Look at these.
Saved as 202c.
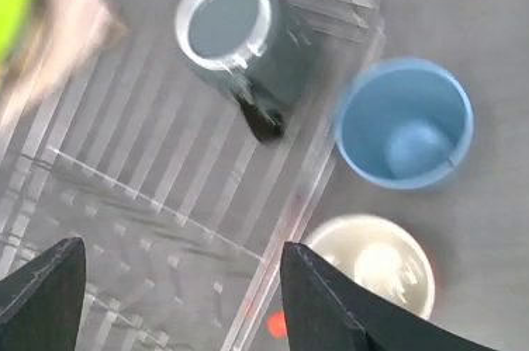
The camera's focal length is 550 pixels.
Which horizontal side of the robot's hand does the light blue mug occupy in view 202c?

right

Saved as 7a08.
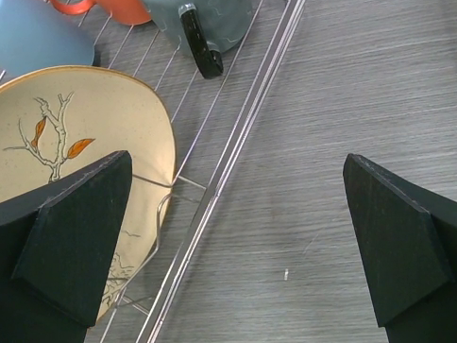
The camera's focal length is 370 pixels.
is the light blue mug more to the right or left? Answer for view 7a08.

left

